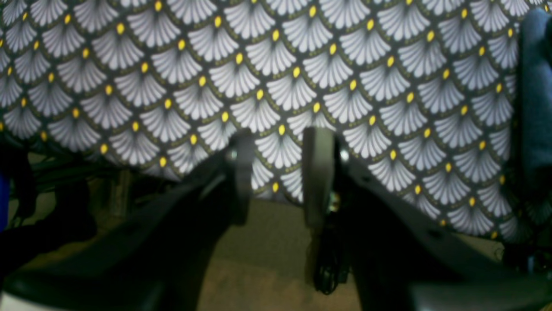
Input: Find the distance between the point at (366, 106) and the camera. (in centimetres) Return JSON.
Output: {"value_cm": 15.5}
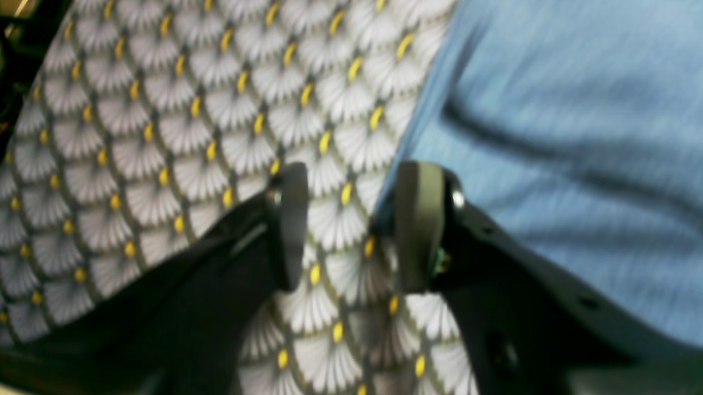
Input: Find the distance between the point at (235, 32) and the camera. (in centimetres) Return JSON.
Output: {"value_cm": 17.7}
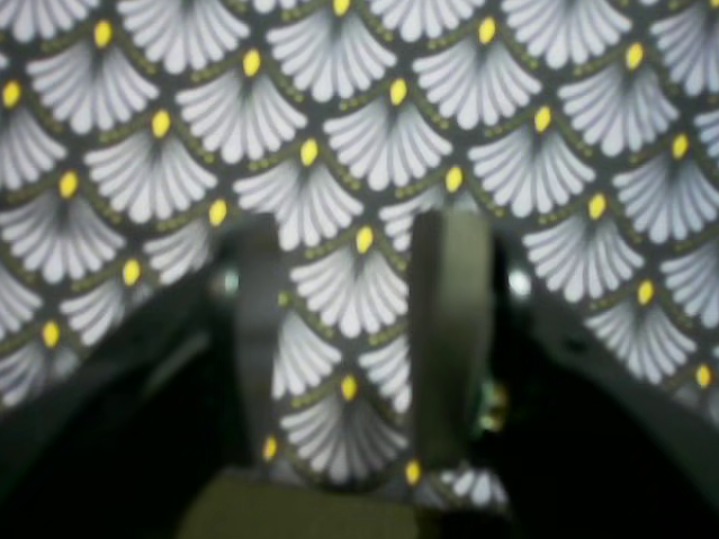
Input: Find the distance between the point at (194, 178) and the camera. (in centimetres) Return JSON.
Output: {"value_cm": 15.8}
